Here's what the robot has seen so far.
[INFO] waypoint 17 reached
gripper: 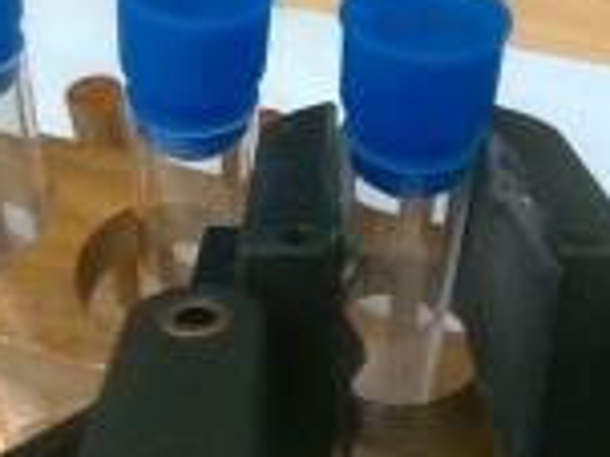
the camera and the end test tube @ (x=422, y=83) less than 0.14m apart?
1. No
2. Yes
2
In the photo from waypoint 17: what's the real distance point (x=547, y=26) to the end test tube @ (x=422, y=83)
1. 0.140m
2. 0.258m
2
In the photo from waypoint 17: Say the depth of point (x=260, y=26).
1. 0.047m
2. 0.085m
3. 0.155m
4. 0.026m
2
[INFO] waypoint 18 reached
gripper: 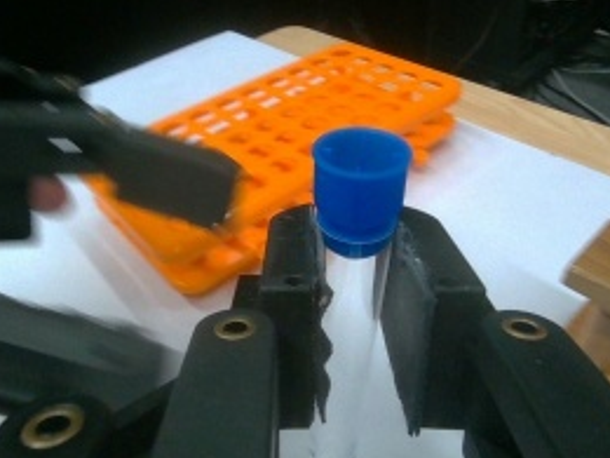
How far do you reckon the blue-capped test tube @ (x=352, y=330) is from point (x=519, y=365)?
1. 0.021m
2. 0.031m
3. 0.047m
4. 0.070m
2
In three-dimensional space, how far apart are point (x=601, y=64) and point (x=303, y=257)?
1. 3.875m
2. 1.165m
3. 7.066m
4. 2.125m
4
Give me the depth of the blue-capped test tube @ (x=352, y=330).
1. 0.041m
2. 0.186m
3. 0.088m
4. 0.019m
3
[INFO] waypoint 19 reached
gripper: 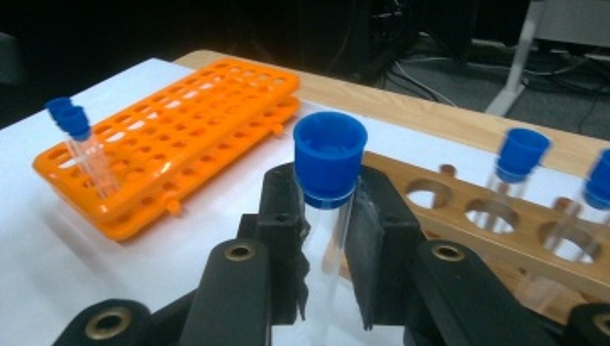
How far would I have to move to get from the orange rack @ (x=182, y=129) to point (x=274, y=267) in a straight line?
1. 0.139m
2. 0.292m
2
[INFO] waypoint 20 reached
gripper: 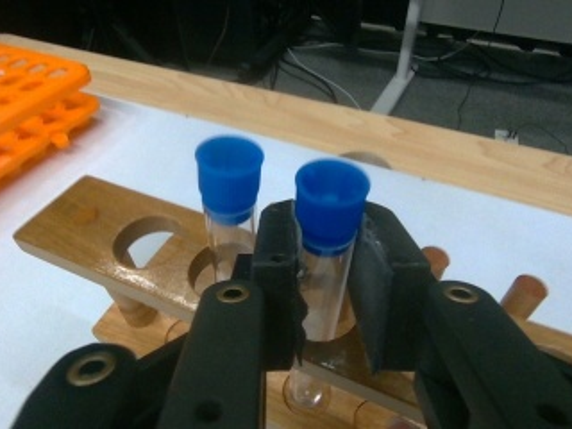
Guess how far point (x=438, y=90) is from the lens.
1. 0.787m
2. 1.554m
2
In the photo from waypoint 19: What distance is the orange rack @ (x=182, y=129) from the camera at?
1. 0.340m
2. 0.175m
1
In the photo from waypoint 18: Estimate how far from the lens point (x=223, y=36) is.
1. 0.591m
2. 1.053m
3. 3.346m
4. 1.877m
1
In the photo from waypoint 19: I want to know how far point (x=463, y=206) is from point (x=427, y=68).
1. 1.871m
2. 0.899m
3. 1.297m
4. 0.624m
1
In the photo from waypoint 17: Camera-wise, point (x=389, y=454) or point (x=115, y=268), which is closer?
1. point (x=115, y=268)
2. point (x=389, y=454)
2
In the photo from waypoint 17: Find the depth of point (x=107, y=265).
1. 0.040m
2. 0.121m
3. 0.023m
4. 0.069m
2
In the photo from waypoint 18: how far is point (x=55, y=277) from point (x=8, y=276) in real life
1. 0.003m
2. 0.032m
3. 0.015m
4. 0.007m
2
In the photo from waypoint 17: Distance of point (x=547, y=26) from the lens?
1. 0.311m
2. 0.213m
1
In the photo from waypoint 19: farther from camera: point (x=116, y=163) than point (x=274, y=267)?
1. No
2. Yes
2
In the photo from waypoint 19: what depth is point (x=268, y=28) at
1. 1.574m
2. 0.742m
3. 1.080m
1
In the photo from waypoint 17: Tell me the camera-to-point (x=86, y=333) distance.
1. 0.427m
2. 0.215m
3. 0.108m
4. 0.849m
3
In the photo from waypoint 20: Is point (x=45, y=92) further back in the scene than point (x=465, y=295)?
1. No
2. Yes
2
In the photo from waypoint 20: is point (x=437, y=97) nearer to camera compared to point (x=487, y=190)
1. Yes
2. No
2
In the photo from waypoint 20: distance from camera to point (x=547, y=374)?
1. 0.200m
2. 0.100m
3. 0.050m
3
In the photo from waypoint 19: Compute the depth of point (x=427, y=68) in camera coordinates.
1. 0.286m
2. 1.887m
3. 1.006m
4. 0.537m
2
